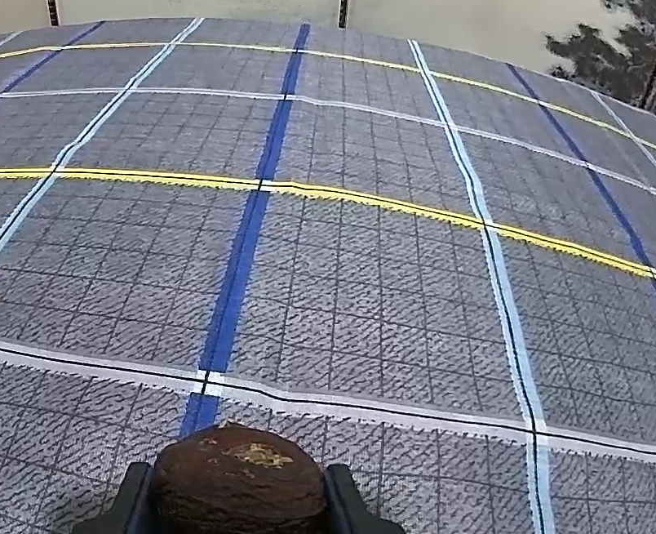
Q: In this picture, how far from the camera is the spot at (99, 357)? Reply in plain English.
A: The camera depth at the spot at (99, 357) is 5.6 inches.
Q: Measure the straight-line distance from the spot at (379, 300) to the spot at (256, 289). Reply in plain English.
A: Measured point to point, the spot at (379, 300) and the spot at (256, 289) are 1.7 inches apart.
Q: what is distance of the spot at (652, 392) to the camera
Reply in plain English.
A: From where the picture was taken, the spot at (652, 392) is about 6.6 inches away.
Q: Roughly how far is the spot at (652, 392) from the spot at (99, 357) in the actual scene? Reply in plain English.
A: Measured in 3D, the distance from the spot at (652, 392) to the spot at (99, 357) is 8.1 inches.
Q: Based on this photo, what's the distance between the spot at (126, 26) and the spot at (359, 452)? Reply in plain English.
A: The real-world distance between the spot at (126, 26) and the spot at (359, 452) is approximately 18.2 inches.
Q: Does the spot at (379, 300) appear closer to the camera than the spot at (126, 26) in this picture? Yes or no?
A: yes
